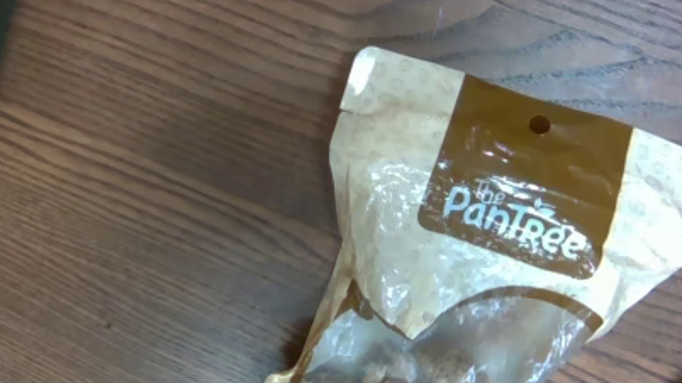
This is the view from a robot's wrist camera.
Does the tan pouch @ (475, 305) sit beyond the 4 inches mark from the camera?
yes
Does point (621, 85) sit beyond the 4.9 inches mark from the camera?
yes
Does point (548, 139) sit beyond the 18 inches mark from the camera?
no
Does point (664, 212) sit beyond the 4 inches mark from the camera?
yes
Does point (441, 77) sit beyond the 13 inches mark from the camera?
no
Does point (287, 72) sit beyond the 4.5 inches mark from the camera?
yes
